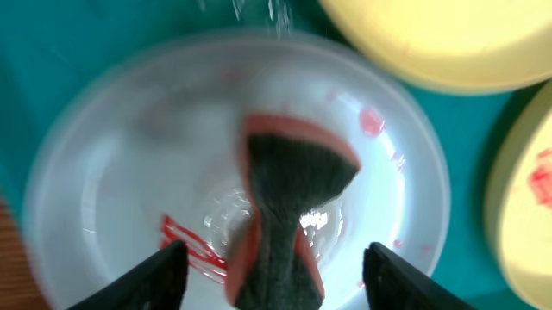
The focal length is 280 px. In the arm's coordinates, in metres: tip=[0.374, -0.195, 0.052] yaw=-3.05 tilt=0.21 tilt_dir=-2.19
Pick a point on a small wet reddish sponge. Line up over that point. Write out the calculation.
Small wet reddish sponge: at (299, 163)
Spot straight below the gripper: (266, 214)
Offset right in the picture ≈ 0.013 m
Offset up in the picture ≈ 0.023 m
Picture right, in the arm's axes = (cos(yaw), sin(yaw)) = (cos(-3.05), sin(-3.05)) = (-0.996, -0.091)
Picture up, in the arm's axes = (-sin(yaw), cos(yaw)) = (0.091, -0.996)
Move = offset right × picture right + offset up × picture up = 0.013 × (-0.996, -0.091) + 0.023 × (0.091, -0.996) = (-0.011, -0.024) m
Target = tip + move = (0.374, -0.195) + (-0.011, -0.024) = (0.363, -0.219) m
Distance to move = √((-0.011)² + (-0.024)²) = 0.026 m
Already lined up (within 0.02 m)? 0.026 ≥ 0.02, so no
